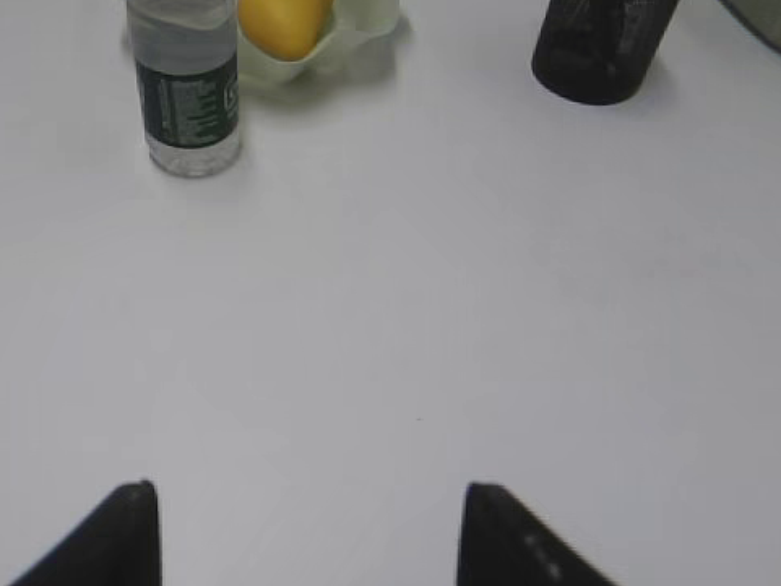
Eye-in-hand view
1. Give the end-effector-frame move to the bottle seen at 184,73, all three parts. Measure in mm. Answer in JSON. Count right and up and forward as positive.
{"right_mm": -63, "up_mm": 45, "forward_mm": 356}
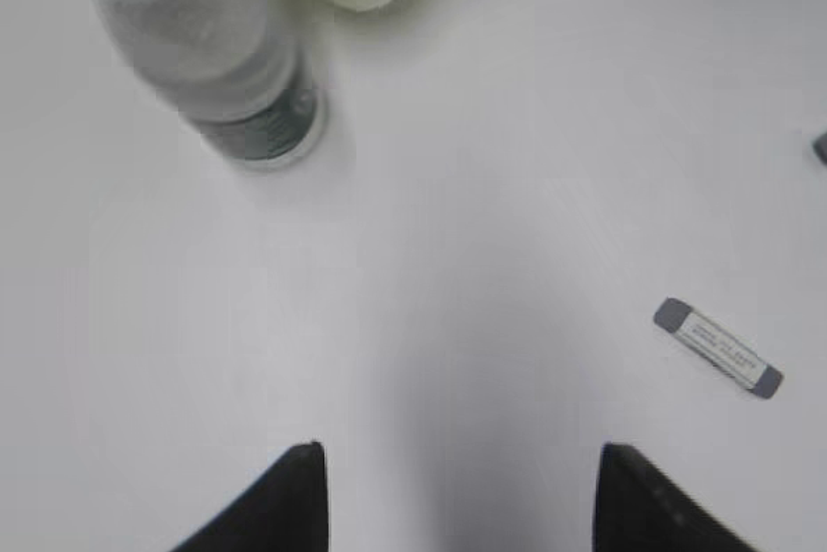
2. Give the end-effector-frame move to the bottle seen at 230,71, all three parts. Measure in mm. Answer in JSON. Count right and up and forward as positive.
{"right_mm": -75, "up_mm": 65, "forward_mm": 141}
